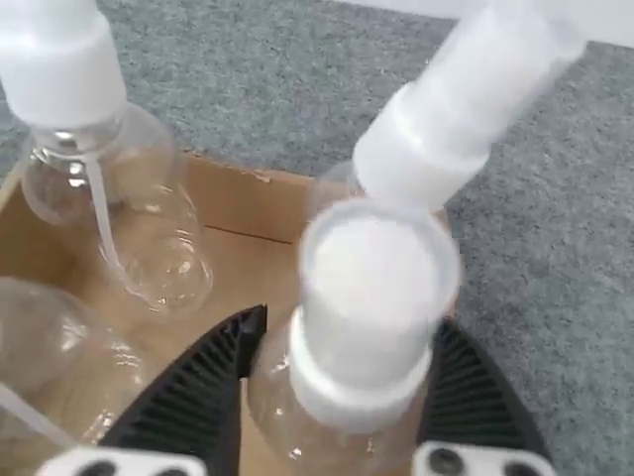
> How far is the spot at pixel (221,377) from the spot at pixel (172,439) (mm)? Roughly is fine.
19
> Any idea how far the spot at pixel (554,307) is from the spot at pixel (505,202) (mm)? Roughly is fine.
57
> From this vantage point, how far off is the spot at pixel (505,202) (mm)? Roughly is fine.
230
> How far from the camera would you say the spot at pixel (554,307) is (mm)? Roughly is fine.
204
